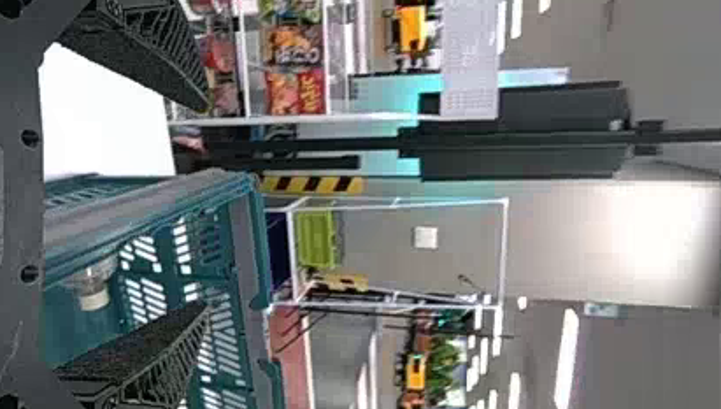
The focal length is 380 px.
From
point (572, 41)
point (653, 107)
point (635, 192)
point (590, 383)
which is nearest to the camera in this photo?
point (635, 192)

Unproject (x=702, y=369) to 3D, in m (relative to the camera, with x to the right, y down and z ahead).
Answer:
(1.931, 0.933, 2.121)

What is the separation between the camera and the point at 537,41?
5.775 meters

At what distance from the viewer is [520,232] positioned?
2.125 m

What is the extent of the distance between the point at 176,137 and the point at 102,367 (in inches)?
59.35

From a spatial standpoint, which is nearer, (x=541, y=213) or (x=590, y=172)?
(x=590, y=172)

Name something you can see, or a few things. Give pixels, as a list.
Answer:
- basket (148,225)

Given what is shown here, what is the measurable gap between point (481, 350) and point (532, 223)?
6.140m

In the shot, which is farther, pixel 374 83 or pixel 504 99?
pixel 374 83

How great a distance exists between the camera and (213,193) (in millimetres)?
346

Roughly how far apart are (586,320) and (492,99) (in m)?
3.398

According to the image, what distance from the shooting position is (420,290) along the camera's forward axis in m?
2.325

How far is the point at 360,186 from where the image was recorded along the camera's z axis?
226.8 centimetres

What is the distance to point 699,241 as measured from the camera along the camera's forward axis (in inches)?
76.19

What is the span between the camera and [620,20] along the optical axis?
3.246 m

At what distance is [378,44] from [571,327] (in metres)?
5.974

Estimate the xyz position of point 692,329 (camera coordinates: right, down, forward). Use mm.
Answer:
(1959, 737, 2217)

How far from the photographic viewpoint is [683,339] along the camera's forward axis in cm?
229.3
